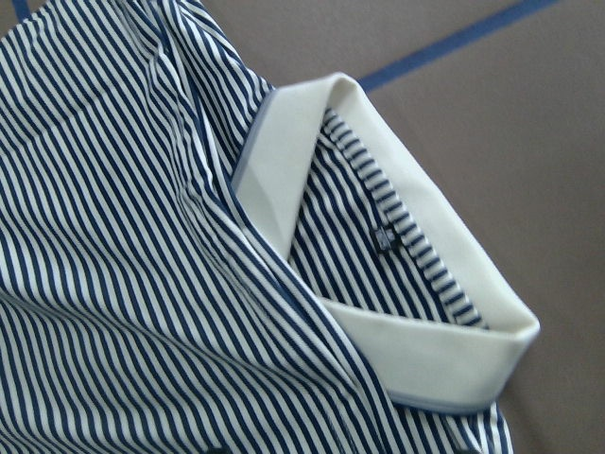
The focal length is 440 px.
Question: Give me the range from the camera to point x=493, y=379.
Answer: about 19 centimetres

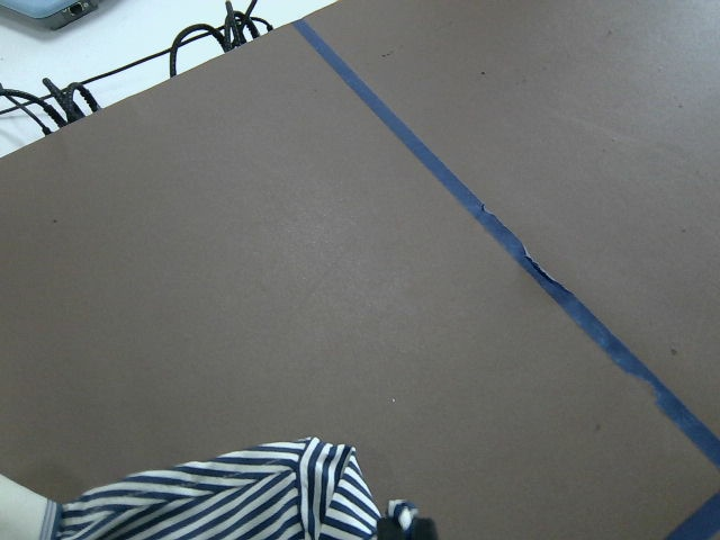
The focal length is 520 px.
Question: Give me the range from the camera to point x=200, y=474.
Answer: about 23 centimetres

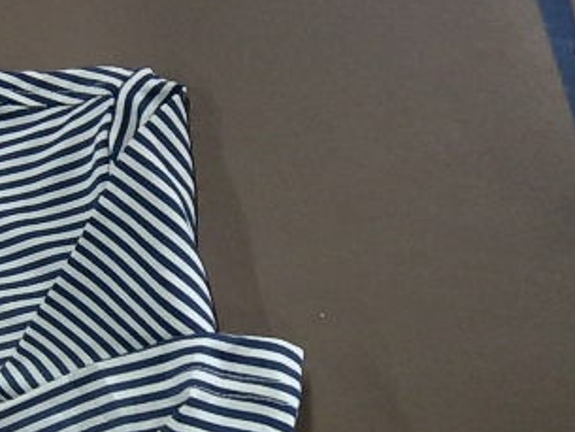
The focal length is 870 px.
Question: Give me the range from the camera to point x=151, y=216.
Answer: about 33 centimetres

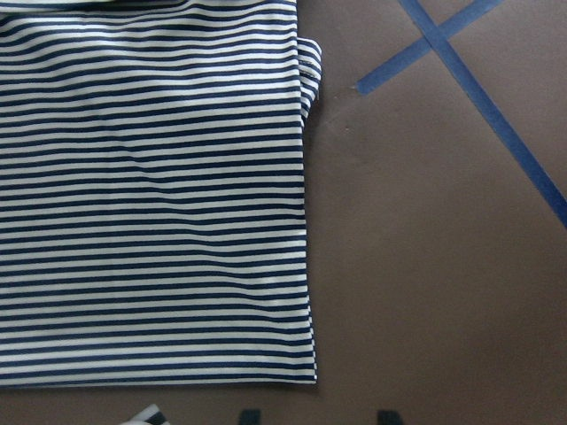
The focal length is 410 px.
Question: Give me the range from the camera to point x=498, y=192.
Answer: about 25 centimetres

